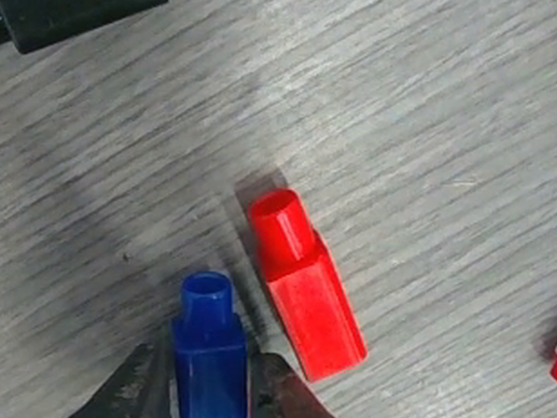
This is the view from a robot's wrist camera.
* **the surface at (382,227) distance to camera:** 145 millimetres
* **lens-to-surface at (494,57) distance:** 136 millimetres
* **camera depth of the surface at (245,15):** 125 millimetres
* **depth at the surface at (138,400):** 106 millimetres
* **the surface at (239,384) distance from viewpoint:** 134 millimetres
